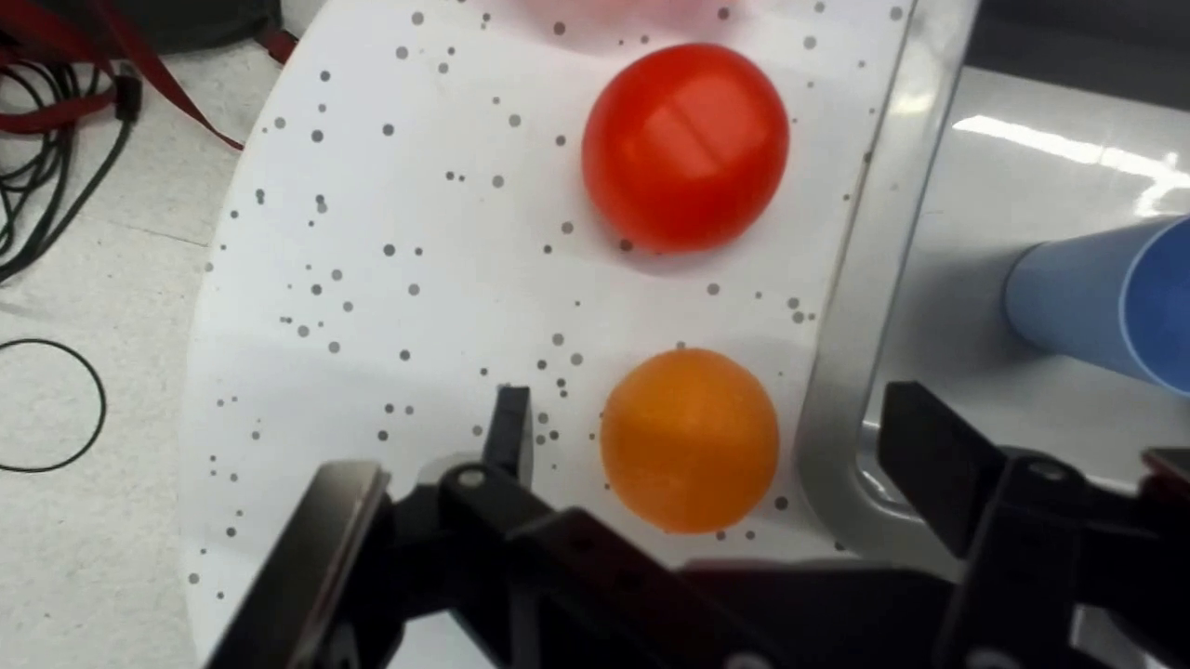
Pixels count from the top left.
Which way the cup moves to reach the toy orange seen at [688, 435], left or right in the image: left.
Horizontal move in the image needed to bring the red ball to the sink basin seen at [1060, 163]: right.
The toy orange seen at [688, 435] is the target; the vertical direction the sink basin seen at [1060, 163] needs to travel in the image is down.
